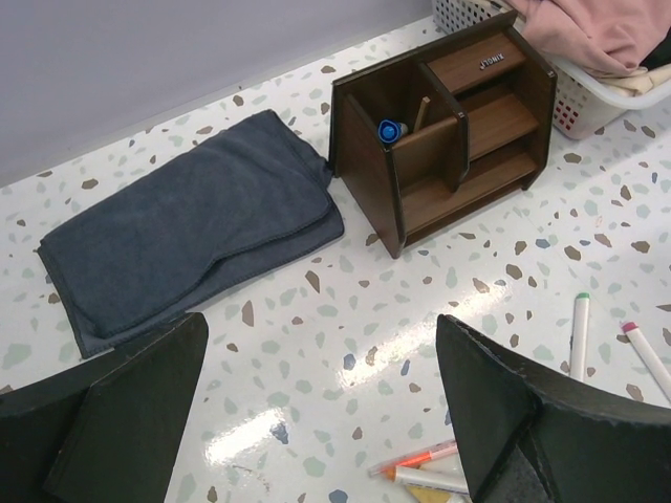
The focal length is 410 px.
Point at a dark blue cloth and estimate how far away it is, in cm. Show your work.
Position in the image: (238, 206)
Edge pixels: (59, 292), (325, 162)
Span in pixels = sqrt((325 - 59)**2 + (292 - 162)**2) = 296 px
Actual span ~ 31.1 cm
Depth = focal length * actual span / span in pixels = 410 * 31.1 / 296 = 43.1 cm
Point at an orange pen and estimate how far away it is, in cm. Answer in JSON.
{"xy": [413, 460], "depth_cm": 35.0}
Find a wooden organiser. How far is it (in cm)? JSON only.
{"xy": [476, 149], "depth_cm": 39.0}
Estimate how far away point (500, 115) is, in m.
0.406
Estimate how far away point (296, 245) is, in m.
0.436
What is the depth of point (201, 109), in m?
0.527
